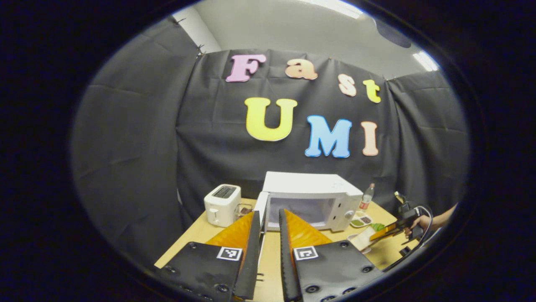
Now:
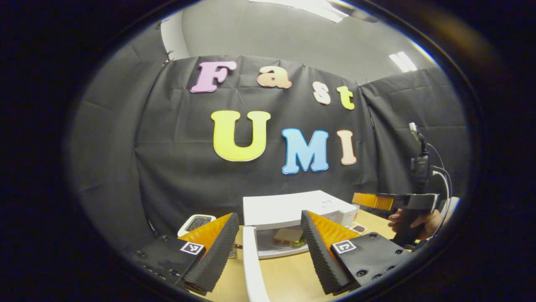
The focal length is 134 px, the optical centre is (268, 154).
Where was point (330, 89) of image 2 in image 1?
[356, 82]
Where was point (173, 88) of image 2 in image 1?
[210, 77]
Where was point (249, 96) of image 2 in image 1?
[278, 86]
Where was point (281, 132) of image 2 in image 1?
[307, 118]
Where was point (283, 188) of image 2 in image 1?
[305, 168]
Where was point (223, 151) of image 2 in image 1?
[254, 131]
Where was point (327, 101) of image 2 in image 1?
[353, 93]
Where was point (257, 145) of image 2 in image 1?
[284, 128]
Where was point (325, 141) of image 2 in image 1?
[348, 130]
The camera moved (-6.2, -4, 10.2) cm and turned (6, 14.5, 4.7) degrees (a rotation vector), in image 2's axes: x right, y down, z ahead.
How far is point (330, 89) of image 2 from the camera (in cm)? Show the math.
Same point in image 1: (356, 82)
Lens distortion: too large to triangulate
Estimated depth ≈ 94.5 cm
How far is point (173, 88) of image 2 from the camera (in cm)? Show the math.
Same point in image 1: (210, 77)
Lens distortion: too large to triangulate
Estimated depth ≈ 59.9 cm
